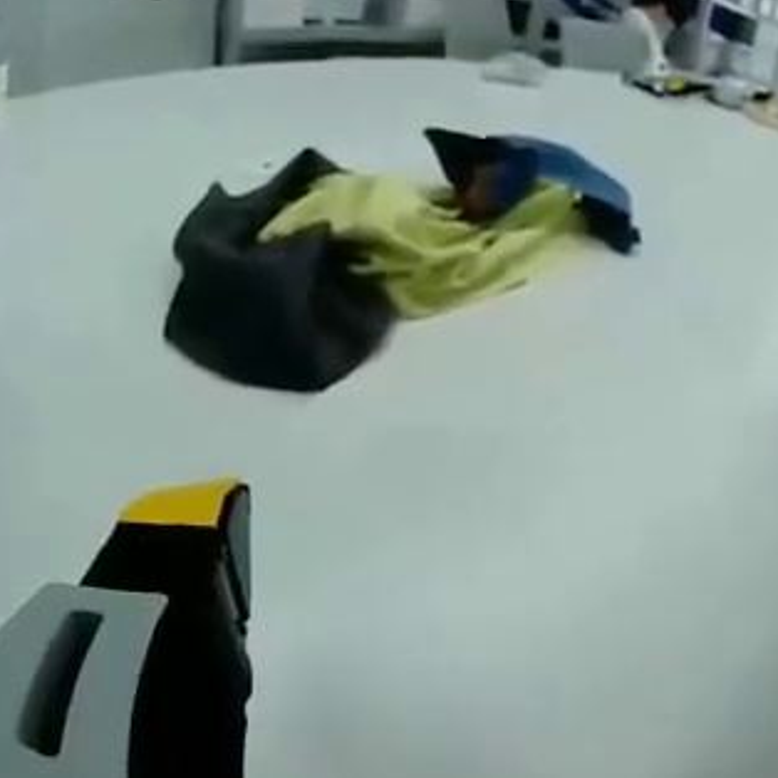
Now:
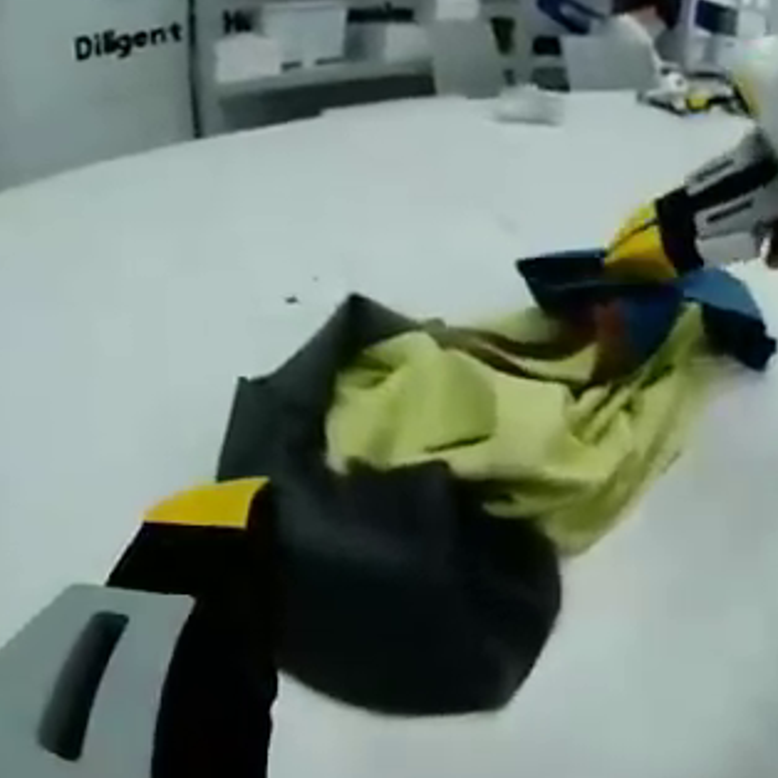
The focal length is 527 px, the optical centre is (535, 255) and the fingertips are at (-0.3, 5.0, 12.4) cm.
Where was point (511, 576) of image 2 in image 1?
[351, 304]
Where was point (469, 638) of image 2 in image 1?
[306, 335]
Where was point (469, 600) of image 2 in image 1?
[315, 313]
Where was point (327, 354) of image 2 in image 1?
[279, 183]
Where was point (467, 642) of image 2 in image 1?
[303, 338]
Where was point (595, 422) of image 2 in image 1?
[451, 236]
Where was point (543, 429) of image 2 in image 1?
[398, 210]
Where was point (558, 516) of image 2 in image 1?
[402, 284]
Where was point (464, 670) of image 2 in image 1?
[295, 353]
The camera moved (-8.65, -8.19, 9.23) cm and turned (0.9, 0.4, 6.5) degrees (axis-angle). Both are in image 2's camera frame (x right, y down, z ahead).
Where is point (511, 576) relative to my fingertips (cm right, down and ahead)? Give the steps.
Same point in image 1: (351, 304)
Lens distortion: too large to triangulate
Estimated depth ≈ 17.7 cm
Right of the camera ≈ -0.9 cm
Down from the camera ≈ 12.5 cm
Offset = (right, down, depth) - fingertips = (-0.9, 12.5, 17.7) - (-0.3, 5.0, 12.4) = (-0.6, 7.5, 5.3) cm
If I closed now, would that point be between the fingertips? no
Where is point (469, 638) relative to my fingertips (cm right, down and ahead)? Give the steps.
Same point in image 1: (306, 335)
Lens distortion: too large to triangulate
Estimated depth ≈ 14.6 cm
Right of the camera ≈ -2.3 cm
Down from the camera ≈ 13.3 cm
Offset = (right, down, depth) - fingertips = (-2.3, 13.3, 14.6) - (-0.3, 5.0, 12.4) = (-2.0, 8.3, 2.2) cm
If I closed now, would that point be between the fingertips? no
